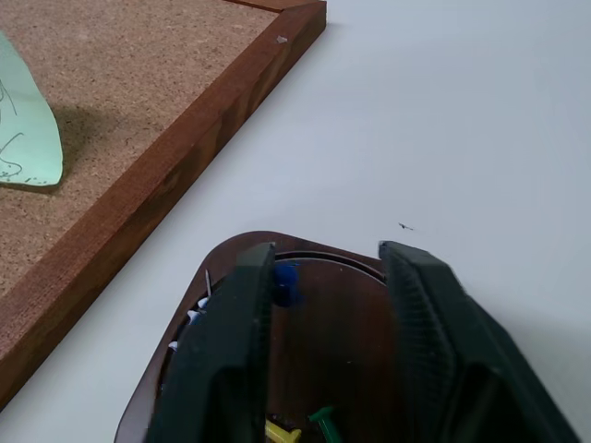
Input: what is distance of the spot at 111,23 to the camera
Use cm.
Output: 21
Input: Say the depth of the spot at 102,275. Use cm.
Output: 13
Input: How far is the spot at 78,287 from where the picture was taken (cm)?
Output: 12
